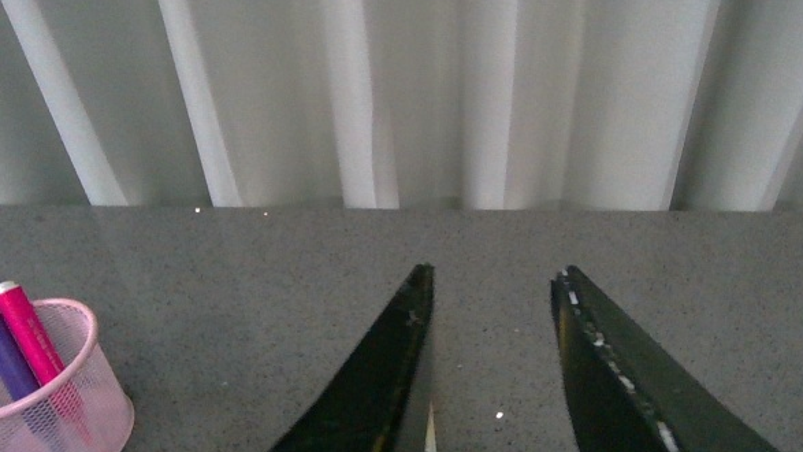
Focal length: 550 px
Operator: If the hand keeps moving straight where it points, how far until the fingertips are level with the pink pen?
[a] 0.170 m [b] 0.104 m
Robot: a
Operator: Which horizontal and vertical shift centers the end effector on the pink pen?
[a] left: 0.275 m / up: 0.184 m [b] right: 0.275 m / up: 0.184 m [c] left: 0.275 m / down: 0.184 m [d] right: 0.275 m / down: 0.184 m
Robot: c
